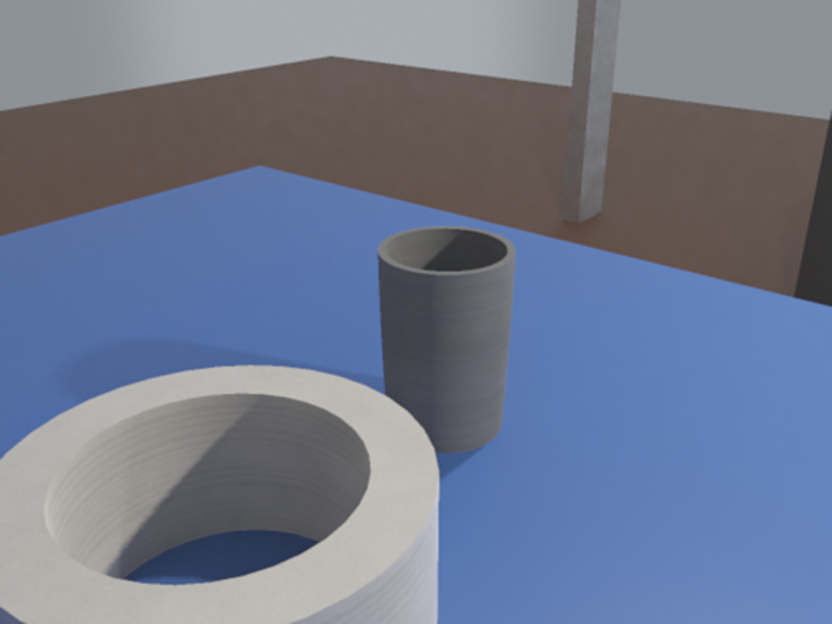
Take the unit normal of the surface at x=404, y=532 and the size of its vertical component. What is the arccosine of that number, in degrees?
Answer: 0
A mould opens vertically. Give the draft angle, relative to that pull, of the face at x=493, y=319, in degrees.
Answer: 1
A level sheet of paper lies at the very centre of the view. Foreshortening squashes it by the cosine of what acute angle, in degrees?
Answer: 65
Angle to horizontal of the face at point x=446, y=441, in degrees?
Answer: 87
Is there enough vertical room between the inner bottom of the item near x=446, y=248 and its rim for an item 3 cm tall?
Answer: yes
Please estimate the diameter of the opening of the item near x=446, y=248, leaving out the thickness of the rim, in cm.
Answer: 4
